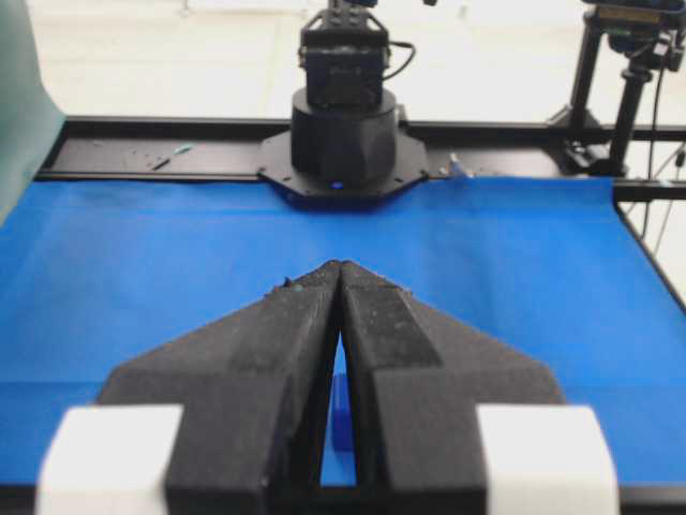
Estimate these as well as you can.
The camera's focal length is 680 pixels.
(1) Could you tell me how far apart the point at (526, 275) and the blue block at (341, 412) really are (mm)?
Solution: 287
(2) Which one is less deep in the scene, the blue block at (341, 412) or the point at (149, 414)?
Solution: point at (149, 414)
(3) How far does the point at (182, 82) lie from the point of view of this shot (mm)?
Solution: 2798
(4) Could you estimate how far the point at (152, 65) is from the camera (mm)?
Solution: 2949
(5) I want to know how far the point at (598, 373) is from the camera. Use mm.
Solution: 556
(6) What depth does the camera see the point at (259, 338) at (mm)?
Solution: 106
